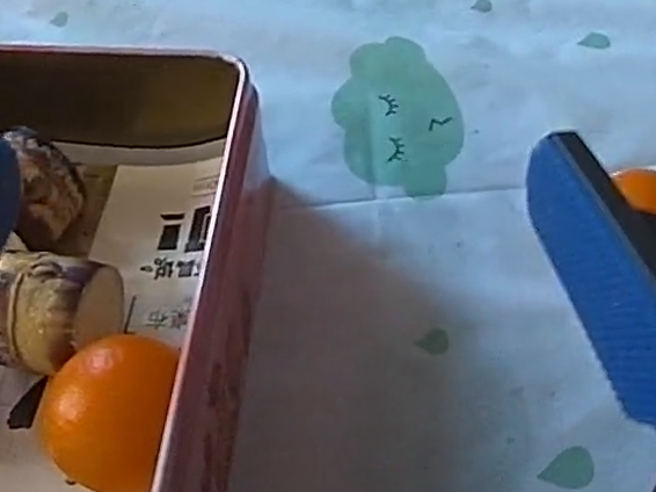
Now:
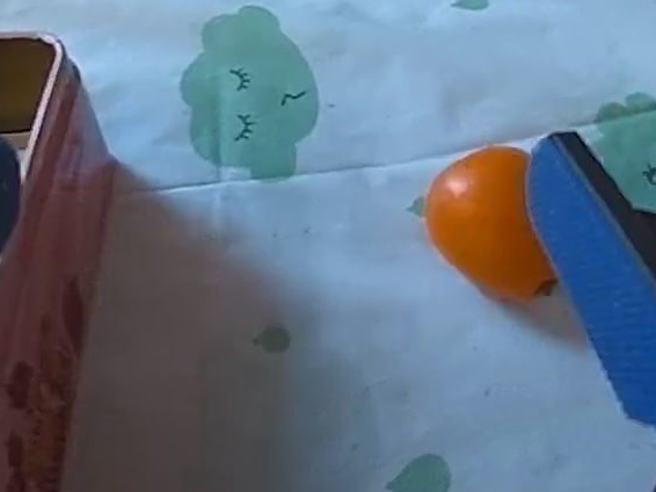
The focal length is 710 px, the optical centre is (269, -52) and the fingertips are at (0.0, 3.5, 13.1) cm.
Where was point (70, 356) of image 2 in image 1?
[242, 358]
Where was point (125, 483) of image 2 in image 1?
[292, 479]
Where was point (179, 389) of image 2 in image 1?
[345, 389]
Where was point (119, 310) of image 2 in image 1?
[283, 315]
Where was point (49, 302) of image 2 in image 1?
[234, 307]
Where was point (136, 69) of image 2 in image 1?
[287, 91]
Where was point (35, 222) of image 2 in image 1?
[229, 231]
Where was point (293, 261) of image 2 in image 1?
[449, 272]
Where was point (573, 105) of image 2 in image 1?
out of view
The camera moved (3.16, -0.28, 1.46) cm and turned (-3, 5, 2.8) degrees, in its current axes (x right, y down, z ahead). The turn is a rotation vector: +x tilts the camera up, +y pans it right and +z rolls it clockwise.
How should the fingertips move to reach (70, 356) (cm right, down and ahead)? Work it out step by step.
Match in image 1: (242, 358)
Lens distortion: too large to triangulate
Depth by eye ≈ 14.3 cm
Right of the camera ≈ -4.7 cm
Down from the camera ≈ 9.6 cm
From the fingertips = (right, down, depth) - fingertips = (-4.7, 9.6, 14.3) - (0.0, 3.5, 13.1) = (-4.7, 6.1, 1.2) cm
Between the fingers? no
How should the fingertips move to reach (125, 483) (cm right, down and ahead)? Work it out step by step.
Match in image 1: (292, 479)
Lens distortion: too large to triangulate
Depth by eye ≈ 12.2 cm
Right of the camera ≈ -3.2 cm
Down from the camera ≈ 11.8 cm
From the fingertips = (right, down, depth) - fingertips = (-3.2, 11.8, 12.2) - (0.0, 3.5, 13.1) = (-3.2, 8.3, -0.9) cm
Between the fingers? no
